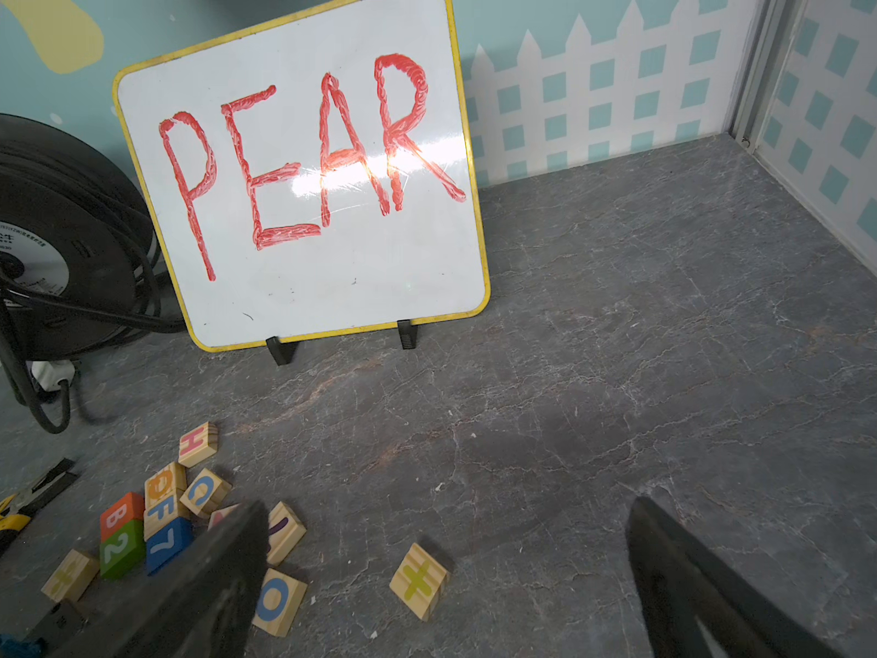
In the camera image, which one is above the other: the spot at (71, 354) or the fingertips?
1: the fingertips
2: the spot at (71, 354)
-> 2
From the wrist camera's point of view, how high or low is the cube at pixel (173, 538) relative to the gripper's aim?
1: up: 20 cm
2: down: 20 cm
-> 2
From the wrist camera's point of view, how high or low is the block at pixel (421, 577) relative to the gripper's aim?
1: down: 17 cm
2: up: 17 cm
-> 1
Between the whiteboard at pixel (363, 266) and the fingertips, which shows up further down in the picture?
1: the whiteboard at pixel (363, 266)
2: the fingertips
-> 2
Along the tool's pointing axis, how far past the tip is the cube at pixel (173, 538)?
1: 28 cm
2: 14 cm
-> 2
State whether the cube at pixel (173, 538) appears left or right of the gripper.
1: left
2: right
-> 1
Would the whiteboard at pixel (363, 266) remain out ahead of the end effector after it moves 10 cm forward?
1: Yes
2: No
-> 1
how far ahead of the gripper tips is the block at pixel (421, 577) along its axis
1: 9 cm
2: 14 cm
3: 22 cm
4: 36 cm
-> 1
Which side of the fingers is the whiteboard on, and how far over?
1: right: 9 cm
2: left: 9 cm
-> 2
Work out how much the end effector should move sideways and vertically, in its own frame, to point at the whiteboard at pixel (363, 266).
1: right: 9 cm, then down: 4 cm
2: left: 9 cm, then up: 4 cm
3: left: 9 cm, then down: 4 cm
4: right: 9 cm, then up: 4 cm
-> 3
